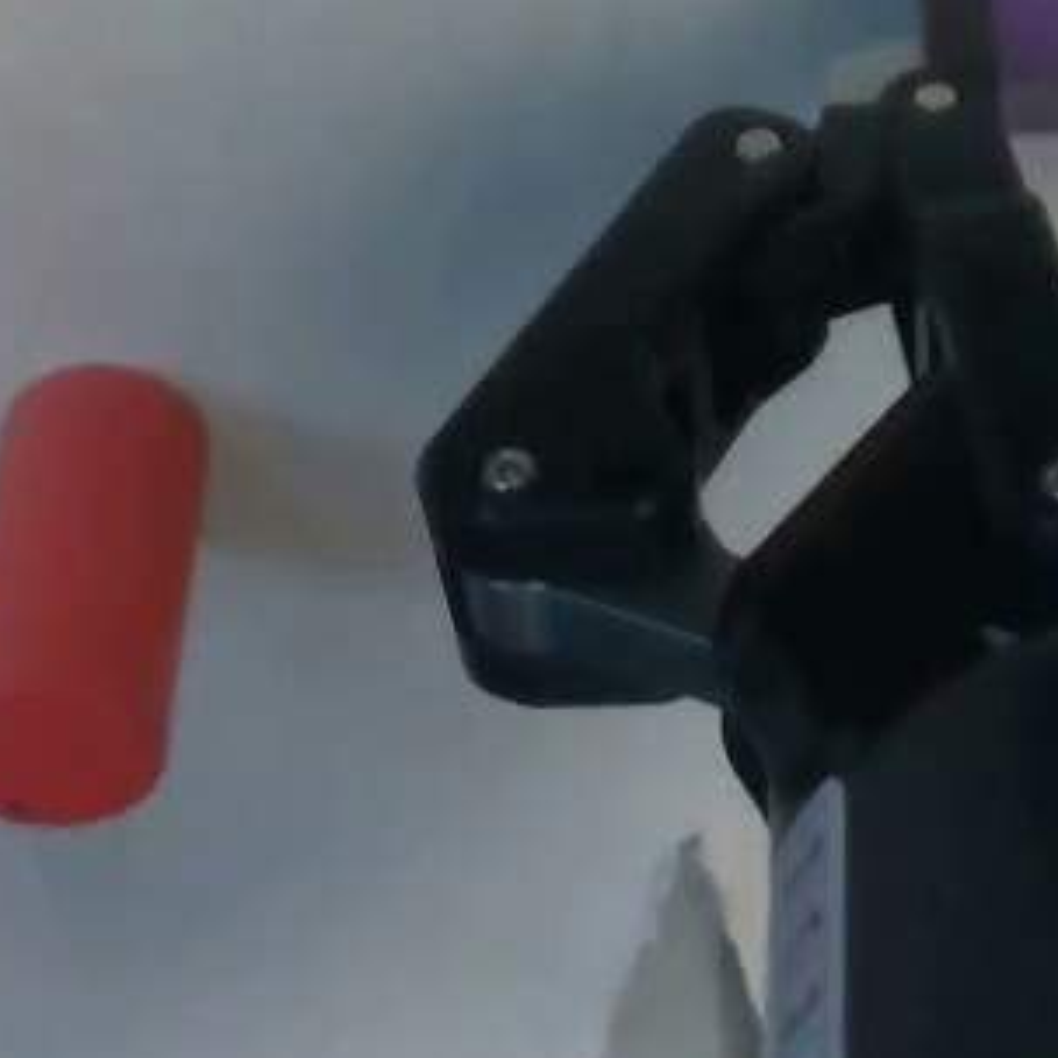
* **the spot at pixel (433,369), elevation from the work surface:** 0.0 inches
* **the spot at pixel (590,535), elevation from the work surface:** 5.0 inches
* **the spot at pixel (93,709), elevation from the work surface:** 2.3 inches
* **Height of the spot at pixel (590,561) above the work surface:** 5.0 inches
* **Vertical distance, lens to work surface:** 9.4 inches
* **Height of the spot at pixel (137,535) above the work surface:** 1.2 inches
